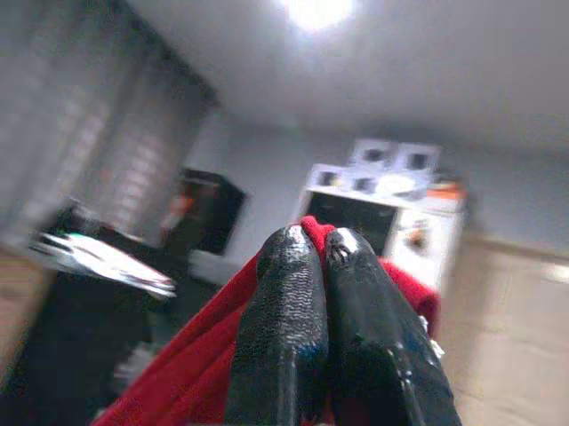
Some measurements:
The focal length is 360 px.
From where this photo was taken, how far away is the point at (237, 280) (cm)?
It's 11.0 centimeters away.

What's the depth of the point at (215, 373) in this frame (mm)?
About 90 millimeters.

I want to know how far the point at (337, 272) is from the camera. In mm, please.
73 millimeters.

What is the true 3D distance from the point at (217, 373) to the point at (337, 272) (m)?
Just about 0.042 meters.

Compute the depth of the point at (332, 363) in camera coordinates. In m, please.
0.062 meters.

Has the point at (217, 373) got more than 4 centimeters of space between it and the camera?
yep

